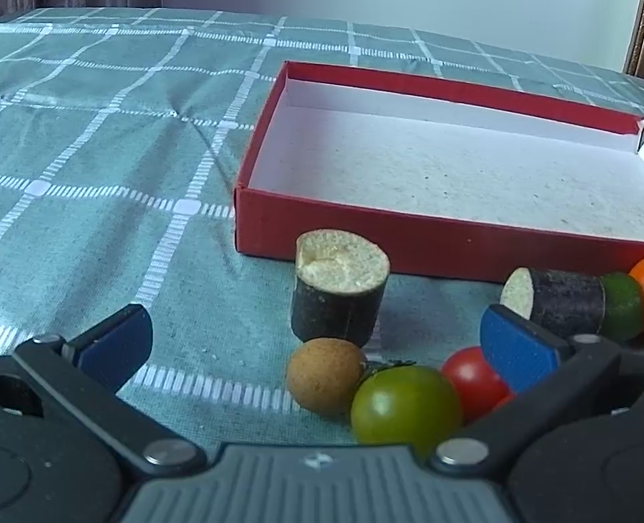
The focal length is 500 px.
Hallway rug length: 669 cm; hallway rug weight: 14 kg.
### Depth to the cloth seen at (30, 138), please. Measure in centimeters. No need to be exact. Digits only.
28

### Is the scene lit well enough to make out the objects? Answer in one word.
Yes

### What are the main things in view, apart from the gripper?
Open box, tablecloth, dark-skinned cut vegetable pieces, small round produce

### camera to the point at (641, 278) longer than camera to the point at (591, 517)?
Yes

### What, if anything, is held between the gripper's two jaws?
The gripper's jaws are open and not holding anything.

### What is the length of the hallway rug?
The hallway rug is 669 cm long.

